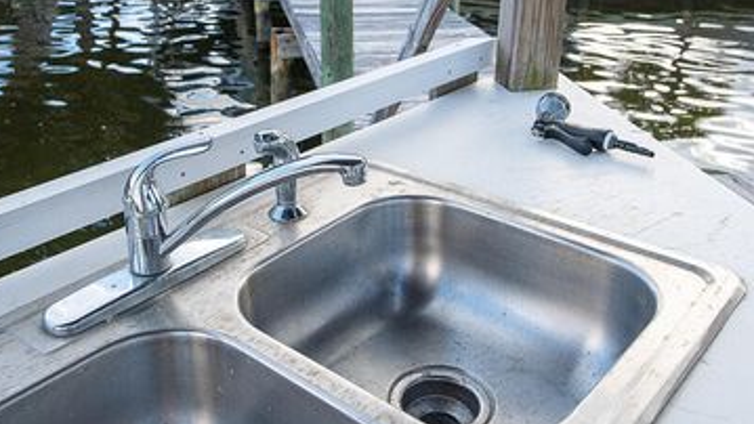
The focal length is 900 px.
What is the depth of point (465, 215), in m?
0.709
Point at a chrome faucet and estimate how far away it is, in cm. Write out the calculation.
Location: (183, 242)
Edge pixels: (45, 318), (355, 154)
Apparent size = √((355 − 45)² + (318 − 154)²) = 351 px
Physical size ≈ 25.3 cm
Distance = focal length × physical size / apparent size = 900 × 25.3 / 351 = 64.9 cm
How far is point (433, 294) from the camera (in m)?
0.717
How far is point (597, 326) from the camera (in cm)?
68.1
